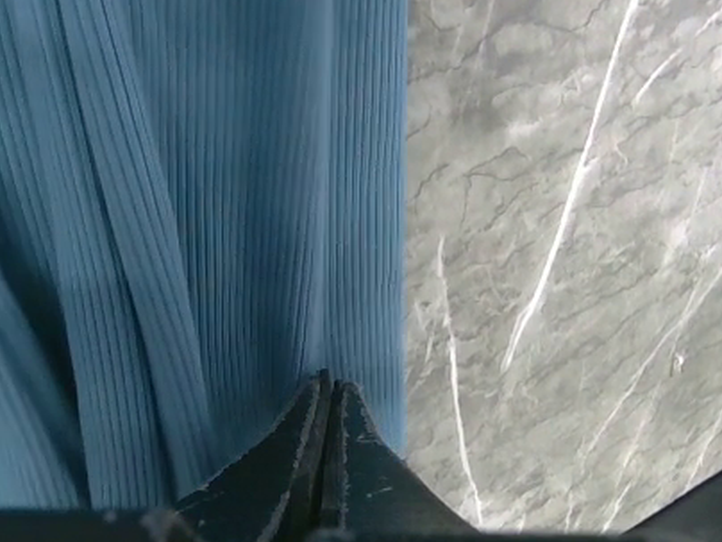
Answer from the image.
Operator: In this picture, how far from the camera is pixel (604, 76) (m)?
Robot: Pixel (604, 76) is at a depth of 0.171 m.
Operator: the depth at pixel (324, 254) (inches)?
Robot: The distance between the lens and pixel (324, 254) is 5.6 in.
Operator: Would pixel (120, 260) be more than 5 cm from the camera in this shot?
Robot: Yes.
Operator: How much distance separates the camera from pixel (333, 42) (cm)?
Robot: Seen from the camera, pixel (333, 42) lies at a depth of 13.0 cm.
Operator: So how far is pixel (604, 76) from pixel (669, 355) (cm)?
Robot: The distance from pixel (604, 76) to pixel (669, 355) is 10.7 cm.
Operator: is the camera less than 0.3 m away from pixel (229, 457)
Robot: Yes.
